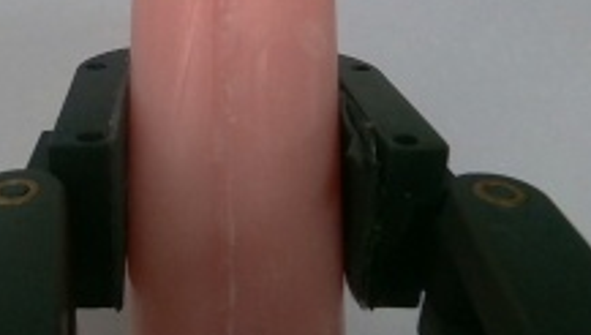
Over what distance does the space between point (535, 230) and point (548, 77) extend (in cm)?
10.1

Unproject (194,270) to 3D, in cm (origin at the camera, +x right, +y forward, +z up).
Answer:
(-1.3, 7.6, -1.3)

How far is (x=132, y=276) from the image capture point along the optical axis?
83mm

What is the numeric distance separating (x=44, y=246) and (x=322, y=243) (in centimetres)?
3.6

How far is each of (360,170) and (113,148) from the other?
0.108 feet

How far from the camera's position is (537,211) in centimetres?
7.9

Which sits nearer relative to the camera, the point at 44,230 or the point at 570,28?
the point at 44,230

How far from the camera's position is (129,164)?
82 millimetres

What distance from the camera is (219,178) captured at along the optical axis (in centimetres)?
7.4

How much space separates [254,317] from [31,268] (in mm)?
29

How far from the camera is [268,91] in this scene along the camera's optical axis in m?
0.074

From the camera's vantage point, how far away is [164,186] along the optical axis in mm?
76

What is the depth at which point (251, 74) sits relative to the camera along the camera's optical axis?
73mm

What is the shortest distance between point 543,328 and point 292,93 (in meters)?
0.036

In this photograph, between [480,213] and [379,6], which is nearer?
[480,213]

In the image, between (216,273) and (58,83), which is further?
(58,83)

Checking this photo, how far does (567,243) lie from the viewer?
7.3cm

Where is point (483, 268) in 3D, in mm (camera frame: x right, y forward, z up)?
(20, 69, -11)

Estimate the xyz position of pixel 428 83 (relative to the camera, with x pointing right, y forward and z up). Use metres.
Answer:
(0.032, 0.153, 0.021)

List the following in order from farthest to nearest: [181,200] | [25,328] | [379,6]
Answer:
[379,6], [181,200], [25,328]

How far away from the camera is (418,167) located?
7.8cm

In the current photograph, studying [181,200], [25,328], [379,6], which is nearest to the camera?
[25,328]
